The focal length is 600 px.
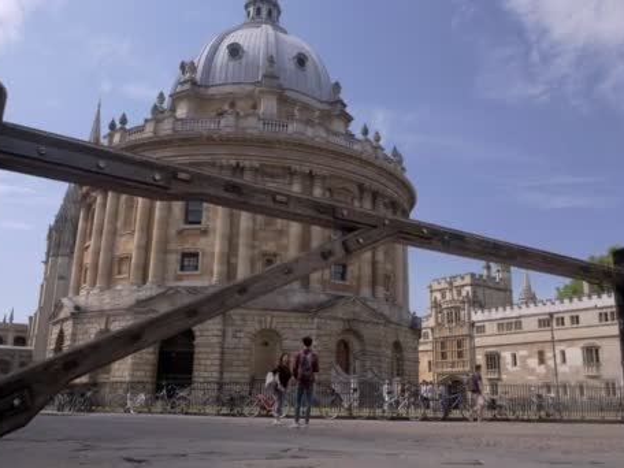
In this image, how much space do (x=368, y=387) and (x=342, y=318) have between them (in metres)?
9.15

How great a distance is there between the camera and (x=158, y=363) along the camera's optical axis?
1340 inches

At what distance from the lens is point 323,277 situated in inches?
1449

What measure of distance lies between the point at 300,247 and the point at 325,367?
23.5 feet

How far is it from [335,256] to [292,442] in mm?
4515

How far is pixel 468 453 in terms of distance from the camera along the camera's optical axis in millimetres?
6589

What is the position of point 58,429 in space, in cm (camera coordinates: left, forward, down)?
(454, 1092, 349)

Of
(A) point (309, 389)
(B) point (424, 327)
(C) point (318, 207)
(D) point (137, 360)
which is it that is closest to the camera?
(C) point (318, 207)

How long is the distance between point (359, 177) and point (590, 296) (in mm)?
26857

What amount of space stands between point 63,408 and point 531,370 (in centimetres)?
4144

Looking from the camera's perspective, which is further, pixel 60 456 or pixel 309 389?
pixel 309 389

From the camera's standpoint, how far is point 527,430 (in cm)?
1378

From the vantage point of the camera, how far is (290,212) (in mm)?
3889

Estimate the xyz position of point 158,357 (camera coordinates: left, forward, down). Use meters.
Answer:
(8.66, 34.20, 6.97)

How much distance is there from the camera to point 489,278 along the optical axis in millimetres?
78047

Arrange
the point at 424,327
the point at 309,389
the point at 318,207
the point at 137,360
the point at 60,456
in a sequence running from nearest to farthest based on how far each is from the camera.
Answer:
the point at 318,207 → the point at 60,456 → the point at 309,389 → the point at 137,360 → the point at 424,327

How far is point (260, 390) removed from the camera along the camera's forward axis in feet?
86.6

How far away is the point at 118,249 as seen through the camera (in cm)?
3753

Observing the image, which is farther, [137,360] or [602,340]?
[602,340]

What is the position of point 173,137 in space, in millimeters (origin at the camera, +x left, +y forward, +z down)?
(8310, 36347, -5785)

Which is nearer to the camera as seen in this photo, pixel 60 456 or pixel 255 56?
pixel 60 456

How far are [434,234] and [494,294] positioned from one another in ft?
253

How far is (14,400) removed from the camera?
9.35 ft
